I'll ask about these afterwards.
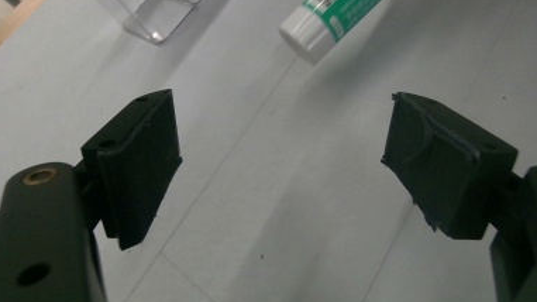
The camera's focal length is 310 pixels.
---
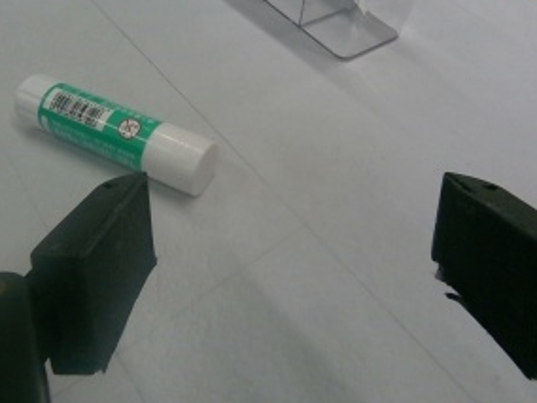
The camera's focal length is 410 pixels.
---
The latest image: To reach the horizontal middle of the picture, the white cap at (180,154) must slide right.
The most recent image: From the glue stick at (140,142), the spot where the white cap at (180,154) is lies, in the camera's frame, 1.7 cm to the right, 0.5 cm down and 0.2 cm back.
